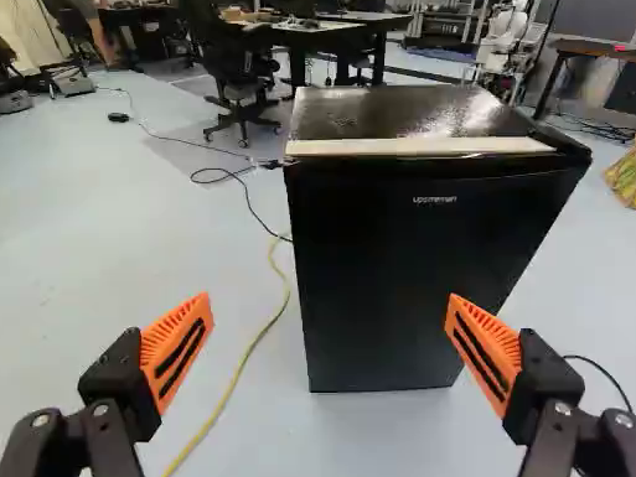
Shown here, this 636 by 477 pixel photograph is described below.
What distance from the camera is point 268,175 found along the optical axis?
2.034m

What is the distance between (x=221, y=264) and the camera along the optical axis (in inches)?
54.65

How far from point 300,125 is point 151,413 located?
1.664 ft

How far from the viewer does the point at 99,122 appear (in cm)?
297.7

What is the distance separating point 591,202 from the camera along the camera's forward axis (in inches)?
67.58

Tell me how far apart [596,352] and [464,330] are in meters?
1.314

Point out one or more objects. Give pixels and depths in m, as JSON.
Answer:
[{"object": "office chair", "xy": [238, 47], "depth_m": 1.860}, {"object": "fridge", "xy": [417, 265], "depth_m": 0.561}, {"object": "pale strip", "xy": [417, 146], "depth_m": 0.464}]

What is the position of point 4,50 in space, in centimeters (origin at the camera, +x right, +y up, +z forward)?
(-352.9, 212.1, 331.3)

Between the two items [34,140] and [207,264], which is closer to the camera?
[207,264]

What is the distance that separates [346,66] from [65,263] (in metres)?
2.130

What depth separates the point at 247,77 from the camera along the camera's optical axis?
1.977 metres

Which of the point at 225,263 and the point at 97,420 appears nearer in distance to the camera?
the point at 97,420

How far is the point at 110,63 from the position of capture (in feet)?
15.551

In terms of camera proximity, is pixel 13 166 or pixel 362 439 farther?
pixel 13 166

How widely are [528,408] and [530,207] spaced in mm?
472

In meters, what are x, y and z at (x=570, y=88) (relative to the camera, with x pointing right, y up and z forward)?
(2.443, 1.451, 2.722)

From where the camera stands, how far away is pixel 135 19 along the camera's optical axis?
4205 millimetres

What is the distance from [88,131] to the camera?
9.118 feet
